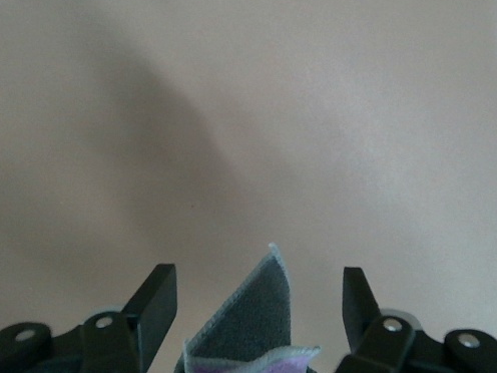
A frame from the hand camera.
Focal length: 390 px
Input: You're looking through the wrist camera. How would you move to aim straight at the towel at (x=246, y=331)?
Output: 7 millimeters to the left, 27 millimeters down.
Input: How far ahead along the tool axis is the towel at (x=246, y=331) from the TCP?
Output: 19 millimeters.
